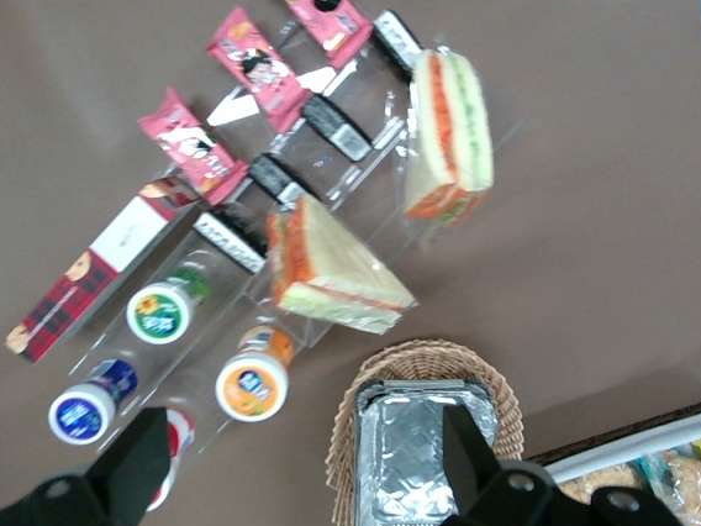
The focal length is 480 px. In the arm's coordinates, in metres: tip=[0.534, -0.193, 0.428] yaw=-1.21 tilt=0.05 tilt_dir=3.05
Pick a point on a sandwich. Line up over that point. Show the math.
Sandwich: pixel (330, 278)
Where the gripper would land: (332, 278)
Offset right in the picture ≈ -0.002 m
Offset up in the picture ≈ 0.000 m
Picture right, in the arm's axes = (cos(yaw), sin(yaw)) = (cos(-1.21), sin(-1.21)) = (0.353, -0.936)
Picture up, in the arm's axes = (-sin(yaw), cos(yaw)) = (0.936, 0.353)
Move = offset right × picture right + offset up × picture up = -0.002 × (0.353, -0.936) + 0.000 × (0.936, 0.353) = (-0.001, 0.002) m
Target = tip + move = (0.534, -0.193) + (-0.001, 0.002) = (0.533, -0.191) m
Length of the move = √((-0.001)² + 0.002²) = 0.002 m
Lined up before the move (within 0.02 m)? 0.002 < 0.02, so yes
